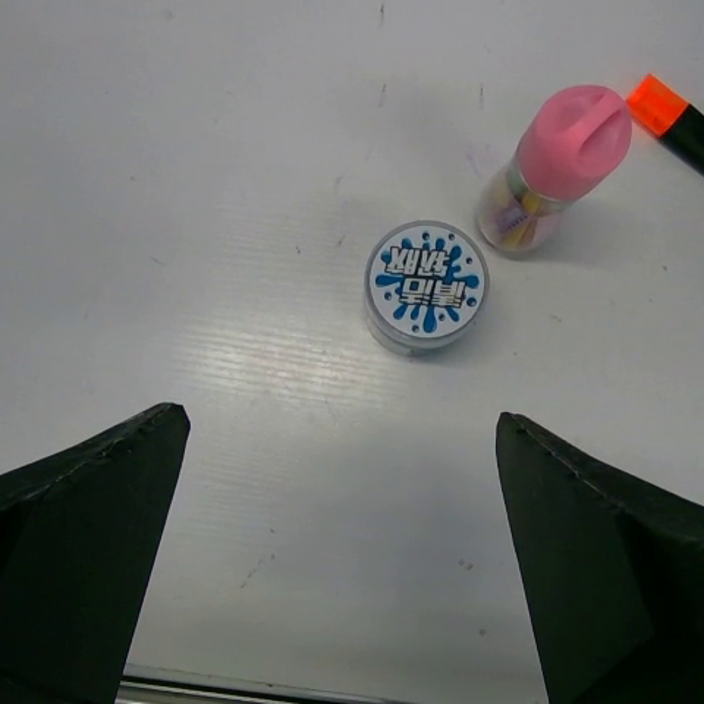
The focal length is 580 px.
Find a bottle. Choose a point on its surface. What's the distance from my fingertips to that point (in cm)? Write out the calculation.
Where the fingertips would meet: pixel (337, 421), depth ≈ 14.9 cm
Bottle: pixel (577, 140), depth ≈ 23.4 cm
Ahead = object depth - fingertip depth = 23.4 - 14.9 = 8.5 cm
Right of the fingertips ≈ 9.5 cm
Down from the fingertips ≈ -10.6 cm
Straight-line distance = sqrt(ahead^2 + right^2 + down^2) = sqrt(8.5^2 + 9.5^2 + (-10.6)^2) = 16.6 cm
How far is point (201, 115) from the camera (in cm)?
37.2
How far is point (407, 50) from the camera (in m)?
0.38
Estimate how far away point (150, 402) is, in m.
0.35
